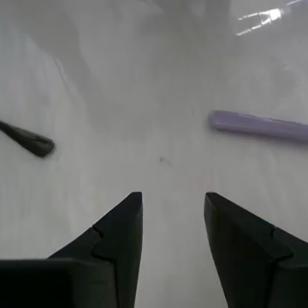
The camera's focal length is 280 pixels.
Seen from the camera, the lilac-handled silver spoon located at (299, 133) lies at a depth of 0.220 metres.
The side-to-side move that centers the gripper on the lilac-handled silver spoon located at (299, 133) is 0.111 metres right.
